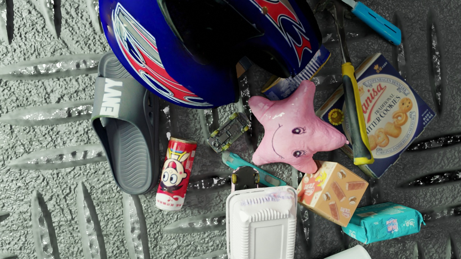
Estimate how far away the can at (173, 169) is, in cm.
61.8
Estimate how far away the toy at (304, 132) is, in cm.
59.2
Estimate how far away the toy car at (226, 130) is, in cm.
63.8
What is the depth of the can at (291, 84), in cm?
63.1
